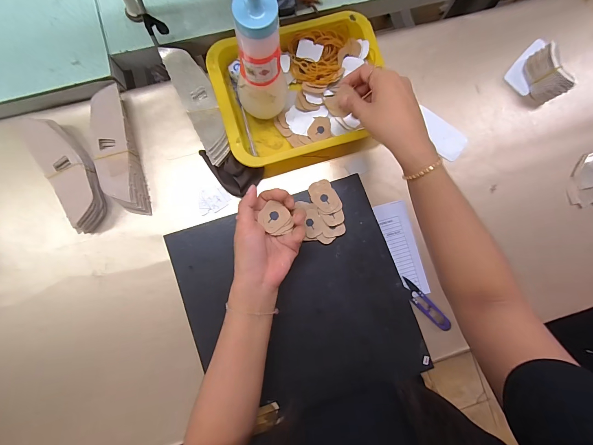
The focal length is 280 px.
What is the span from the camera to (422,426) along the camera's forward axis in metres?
0.220

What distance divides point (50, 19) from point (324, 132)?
1.425ft

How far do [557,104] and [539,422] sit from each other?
1.663 ft

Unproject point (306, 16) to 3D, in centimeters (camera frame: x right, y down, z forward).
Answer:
(1.6, -32.1, 44.3)

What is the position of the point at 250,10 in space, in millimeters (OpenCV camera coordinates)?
(-45, -206, 277)

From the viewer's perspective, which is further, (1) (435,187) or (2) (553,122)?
(2) (553,122)

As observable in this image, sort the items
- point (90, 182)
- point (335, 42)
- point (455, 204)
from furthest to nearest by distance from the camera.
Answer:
point (335, 42)
point (90, 182)
point (455, 204)

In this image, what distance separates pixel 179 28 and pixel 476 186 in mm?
524

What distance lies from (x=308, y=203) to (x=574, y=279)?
441 mm

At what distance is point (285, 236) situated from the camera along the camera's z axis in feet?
1.182

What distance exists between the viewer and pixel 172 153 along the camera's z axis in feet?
1.436

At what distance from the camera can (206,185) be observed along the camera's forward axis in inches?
17.11

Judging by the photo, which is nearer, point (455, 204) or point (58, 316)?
point (455, 204)

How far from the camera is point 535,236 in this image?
46.0 centimetres

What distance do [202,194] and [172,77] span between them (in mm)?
176

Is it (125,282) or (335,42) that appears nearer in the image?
(125,282)

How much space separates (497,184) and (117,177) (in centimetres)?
57.9

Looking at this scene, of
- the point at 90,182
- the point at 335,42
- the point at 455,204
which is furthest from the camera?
the point at 335,42

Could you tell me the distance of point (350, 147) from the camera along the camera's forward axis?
45.5 centimetres

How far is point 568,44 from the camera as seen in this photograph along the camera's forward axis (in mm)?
492

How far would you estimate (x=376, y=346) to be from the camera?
1.304ft

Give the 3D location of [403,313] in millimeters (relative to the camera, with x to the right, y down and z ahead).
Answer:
(153, 130, 409)

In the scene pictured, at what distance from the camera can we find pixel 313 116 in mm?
443
